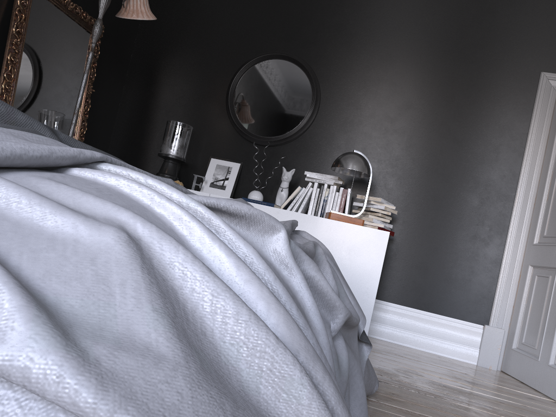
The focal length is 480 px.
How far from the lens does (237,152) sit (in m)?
4.64

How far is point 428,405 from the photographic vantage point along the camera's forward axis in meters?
2.40

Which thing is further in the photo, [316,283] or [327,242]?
[327,242]

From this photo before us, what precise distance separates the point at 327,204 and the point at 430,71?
1549 millimetres

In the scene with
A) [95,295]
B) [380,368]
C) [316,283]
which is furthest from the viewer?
[380,368]

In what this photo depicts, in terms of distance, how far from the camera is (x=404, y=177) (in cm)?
427

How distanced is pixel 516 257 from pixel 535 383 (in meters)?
1.02

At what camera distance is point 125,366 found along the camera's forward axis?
479 millimetres

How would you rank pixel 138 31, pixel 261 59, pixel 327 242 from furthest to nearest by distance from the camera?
pixel 138 31 > pixel 261 59 > pixel 327 242

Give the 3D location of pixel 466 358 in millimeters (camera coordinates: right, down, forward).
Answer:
(1560, 1157, 3981)

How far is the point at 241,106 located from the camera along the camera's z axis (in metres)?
4.64

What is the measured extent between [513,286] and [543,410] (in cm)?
131

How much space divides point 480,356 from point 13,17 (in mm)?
4412

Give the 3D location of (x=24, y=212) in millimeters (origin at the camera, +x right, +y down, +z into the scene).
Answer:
(-322, -7, 611)

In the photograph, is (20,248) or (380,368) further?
(380,368)

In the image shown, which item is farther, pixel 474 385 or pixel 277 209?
pixel 277 209

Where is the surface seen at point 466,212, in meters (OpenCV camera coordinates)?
(1.62, -0.05, 4.13)

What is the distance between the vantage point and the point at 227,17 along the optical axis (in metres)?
4.80

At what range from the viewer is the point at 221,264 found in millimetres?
767

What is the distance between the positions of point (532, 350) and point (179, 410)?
150 inches

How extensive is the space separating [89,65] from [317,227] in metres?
2.03

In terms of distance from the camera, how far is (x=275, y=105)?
180 inches

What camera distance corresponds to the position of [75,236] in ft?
1.95
